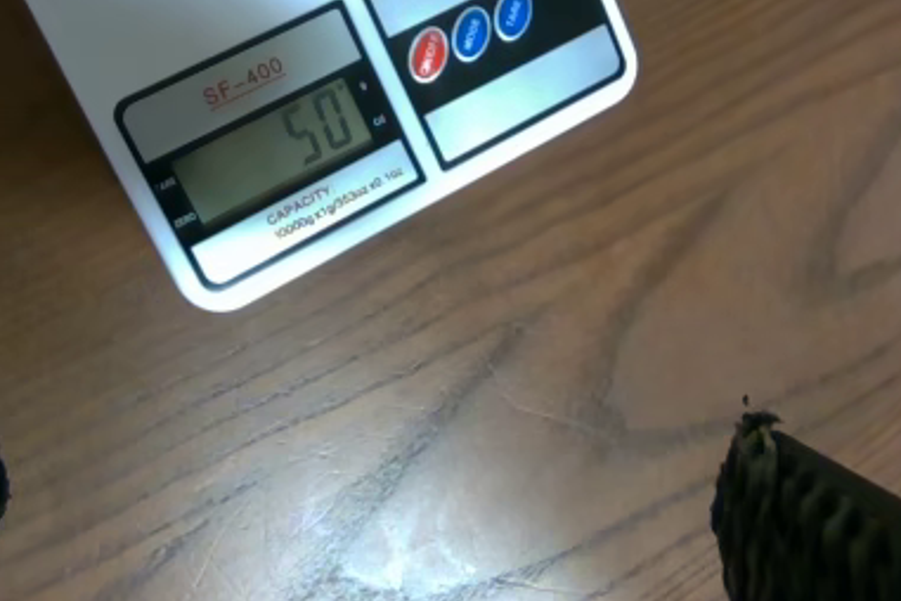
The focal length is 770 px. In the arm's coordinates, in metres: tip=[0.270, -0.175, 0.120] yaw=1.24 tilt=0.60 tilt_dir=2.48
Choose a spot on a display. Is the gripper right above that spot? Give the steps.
Display: at (261, 159)
Where the gripper would land: (268, 363)
Error right in the picture ~ -0.005 m
Error up in the picture ~ 0.055 m
Picture right, in the arm's axes = (cos(yaw), sin(yaw)) = (cos(1.24), sin(1.24)) = (0.325, 0.946)
Picture up, in the arm's axes = (-sin(yaw), cos(yaw)) = (-0.946, 0.325)
Move = error right * picture right + error up * picture up = -0.005 * (0.325, 0.946) + 0.055 * (-0.946, 0.325) = (-0.054, 0.013) m
Target = tip + move = (0.270, -0.175) + (-0.054, 0.013) = (0.216, -0.162) m
Distance to move = sqrt((-0.054)**2 + 0.013**2) = 0.056 m
Lined up (within 0.02 m)? 0.056 >= 0.02, so no
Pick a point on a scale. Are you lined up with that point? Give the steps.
Scale: at (334, 34)
Where the gripper would land: (268, 363)
Error right in the picture ~ 0.013 m
Error up in the picture ~ 0.090 m
Picture right, in the arm's axes = (cos(yaw), sin(yaw)) = (cos(1.24), sin(1.24)) = (0.325, 0.946)
Picture up, in the arm's axes = (-sin(yaw), cos(yaw)) = (-0.946, 0.325)
Move = error right * picture right + error up * picture up = 0.013 * (0.325, 0.946) + 0.090 * (-0.946, 0.325) = (-0.081, 0.042) m
Target = tip + move = (0.270, -0.175) + (-0.081, 0.042) = (0.189, -0.133) m
Distance to move = sqrt((-0.081)**2 + 0.042**2) = 0.091 m
Lined up (within 0.02 m)? 0.091 >= 0.02, so no
